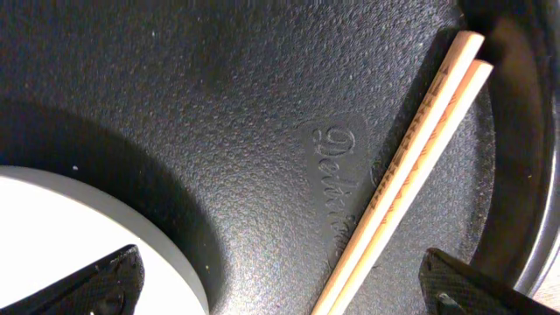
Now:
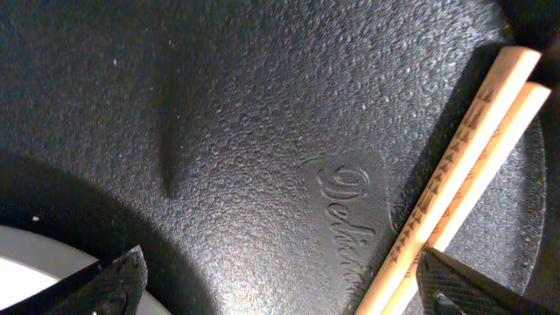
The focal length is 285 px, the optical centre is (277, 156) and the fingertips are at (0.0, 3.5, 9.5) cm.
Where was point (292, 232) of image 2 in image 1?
[290, 183]
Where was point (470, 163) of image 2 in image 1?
[432, 124]
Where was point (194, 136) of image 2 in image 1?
[214, 97]
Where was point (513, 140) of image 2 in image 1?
[465, 107]
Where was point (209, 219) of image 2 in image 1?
[222, 170]
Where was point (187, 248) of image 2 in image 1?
[201, 197]
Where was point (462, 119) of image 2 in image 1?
[428, 89]
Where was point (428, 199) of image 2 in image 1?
[400, 155]
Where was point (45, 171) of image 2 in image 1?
[87, 126]
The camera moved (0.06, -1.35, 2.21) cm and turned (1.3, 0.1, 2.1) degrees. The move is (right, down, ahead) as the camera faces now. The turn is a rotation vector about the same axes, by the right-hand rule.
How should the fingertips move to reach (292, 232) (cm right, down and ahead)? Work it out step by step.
Match in image 1: (290, 183)
Lens distortion: small
Corrected for the turn = (290, 183) rotated by (-1.3, -0.1, -2.1) degrees = (291, 189)
Disparity in y = 189 - 232 = -43 px
Pixels from centre = 189 - 156 = 33 px
Depth = (focal length * move down - pixels from centre * move ahead) / disparity = (285 * (-1.35) - 33 * 2.21) / (-43) = (-384.75 - 72.93) / (-43) = -457.68 / (-43) = 10.6 cm
Right of the camera = (x - centre x) * depth / focal length = (292 - 277) * 10.6 / 285 = 0.6 cm
Down from the camera = (y - centre y) * depth / focal length = (232 - 156) * 10.6 / 285 = 2.8 cm
From the fingertips = (right, down, depth) - fingertips = (0.6, 2.8, 10.6) - (0.0, 3.5, 9.5) = (0.6, -0.7, 1.1) cm
Between the fingers? maybe
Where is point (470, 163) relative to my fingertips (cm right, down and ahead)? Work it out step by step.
Match in image 1: (432, 124)
Lens distortion: small
Corrected for the turn = (432, 124) rotated by (-1.3, -0.1, -2.1) degrees = (430, 125)
Disparity in x = 430 - 470 = -40 px
Pixels from centre = 430 - 277 = 153 px
Depth = (focal length * move right - pixels from centre * move ahead) / disparity = (285 * 0.06 - 153 * 2.21) / (-40) = (17.1 - 338.13) / (-40) = -321.03 / (-40) = 8.0 cm
Right of the camera = (x - centre x) * depth / focal length = (470 - 277) * 8.0 / 285 = 5.4 cm
Down from the camera = (y - centre y) * depth / focal length = (163 - 156) * 8.0 / 285 = 0.2 cm
From the fingertips = (right, down, depth) - fingertips = (5.4, 0.2, 8.0) - (0.0, 3.5, 9.5) = (5.4, -3.3, -1.5) cm
Between the fingers? no
